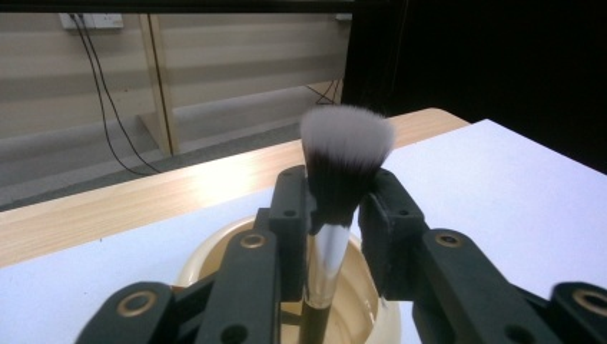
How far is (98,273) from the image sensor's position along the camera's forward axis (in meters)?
0.231

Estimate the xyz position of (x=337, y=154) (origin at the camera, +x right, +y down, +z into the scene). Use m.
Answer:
(0.010, -0.005, 0.085)

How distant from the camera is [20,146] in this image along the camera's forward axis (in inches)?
45.18

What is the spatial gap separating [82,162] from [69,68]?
408mm

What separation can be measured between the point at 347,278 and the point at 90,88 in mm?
1286

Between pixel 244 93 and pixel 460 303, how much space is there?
5.190 ft

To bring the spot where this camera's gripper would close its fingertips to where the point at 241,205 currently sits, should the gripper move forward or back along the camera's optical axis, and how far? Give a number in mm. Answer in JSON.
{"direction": "forward", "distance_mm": 193}

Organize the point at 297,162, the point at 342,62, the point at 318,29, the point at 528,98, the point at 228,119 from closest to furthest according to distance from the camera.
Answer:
the point at 297,162, the point at 528,98, the point at 318,29, the point at 228,119, the point at 342,62

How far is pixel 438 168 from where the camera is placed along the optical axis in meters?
0.403

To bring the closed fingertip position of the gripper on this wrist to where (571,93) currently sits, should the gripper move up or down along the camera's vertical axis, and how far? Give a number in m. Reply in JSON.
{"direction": "up", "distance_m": 0.233}

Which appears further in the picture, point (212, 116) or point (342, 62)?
point (342, 62)

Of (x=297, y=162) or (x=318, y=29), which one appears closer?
(x=297, y=162)

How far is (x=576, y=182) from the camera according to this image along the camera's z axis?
0.412 metres

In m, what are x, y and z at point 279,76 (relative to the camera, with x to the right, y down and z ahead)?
(-0.118, -0.499, 1.629)

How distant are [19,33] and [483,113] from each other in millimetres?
1551

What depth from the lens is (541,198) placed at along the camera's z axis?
1.230 ft

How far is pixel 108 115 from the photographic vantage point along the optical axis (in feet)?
3.950

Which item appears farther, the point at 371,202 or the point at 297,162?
the point at 297,162

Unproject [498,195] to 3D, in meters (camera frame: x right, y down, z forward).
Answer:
(0.235, 0.029, 0.369)

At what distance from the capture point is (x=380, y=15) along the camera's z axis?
49.06 inches

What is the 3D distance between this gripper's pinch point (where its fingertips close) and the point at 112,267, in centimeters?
21.0

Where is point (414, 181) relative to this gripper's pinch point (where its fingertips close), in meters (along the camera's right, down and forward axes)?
(0.125, 0.005, 0.262)

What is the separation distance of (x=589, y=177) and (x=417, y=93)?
1.020 meters

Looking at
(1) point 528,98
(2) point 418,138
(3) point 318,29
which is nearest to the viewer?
(2) point 418,138

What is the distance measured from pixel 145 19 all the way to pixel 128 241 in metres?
1.143

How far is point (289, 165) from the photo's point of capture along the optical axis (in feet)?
1.333

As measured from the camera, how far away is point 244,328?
0.156ft
